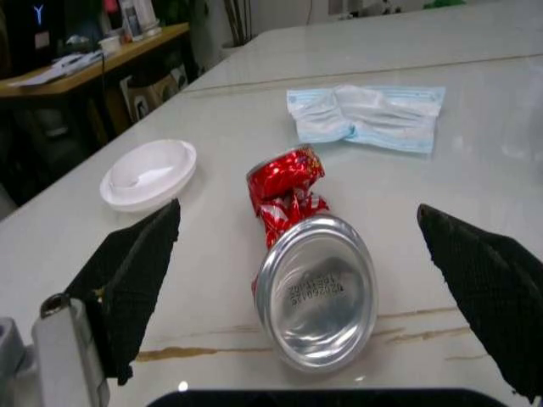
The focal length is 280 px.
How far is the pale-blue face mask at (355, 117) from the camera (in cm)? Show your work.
Physical size ≈ 14.2 cm
Edge pixels: (293, 116), (435, 120)
Apparent size = √((435 − 293)² + (120 − 116)²) = 142 px
Depth = focal length × physical size / apparent size = 280 × 14.2 / 142 = 28.0 cm
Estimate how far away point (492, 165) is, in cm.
21.4
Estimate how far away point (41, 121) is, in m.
2.555
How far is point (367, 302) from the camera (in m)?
0.122
